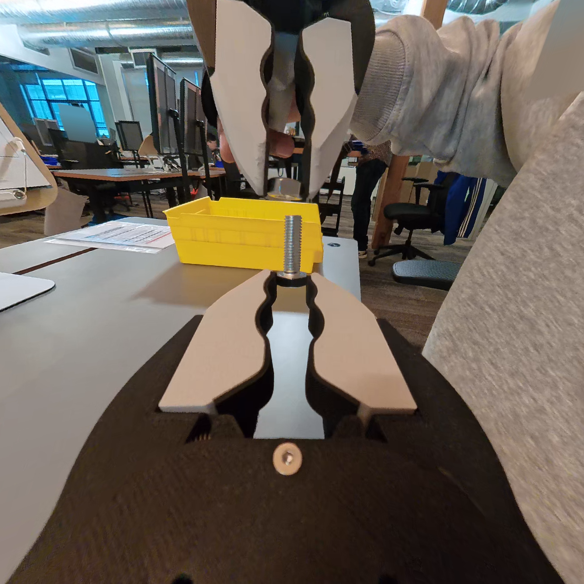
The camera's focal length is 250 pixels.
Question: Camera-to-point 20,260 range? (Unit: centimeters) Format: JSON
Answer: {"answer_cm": 47.8}

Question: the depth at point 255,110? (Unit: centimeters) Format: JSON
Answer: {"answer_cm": 11.2}

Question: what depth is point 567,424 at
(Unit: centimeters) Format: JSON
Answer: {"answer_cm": 15.7}

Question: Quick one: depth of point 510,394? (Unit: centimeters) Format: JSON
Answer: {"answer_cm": 17.5}

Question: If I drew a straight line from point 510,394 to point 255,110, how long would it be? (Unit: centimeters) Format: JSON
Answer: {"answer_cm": 24.2}

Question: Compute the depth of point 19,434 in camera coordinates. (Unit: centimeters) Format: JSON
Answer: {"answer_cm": 19.2}

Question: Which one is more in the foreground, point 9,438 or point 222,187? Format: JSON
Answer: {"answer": "point 9,438"}

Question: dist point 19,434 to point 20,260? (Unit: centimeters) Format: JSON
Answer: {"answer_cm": 46.0}

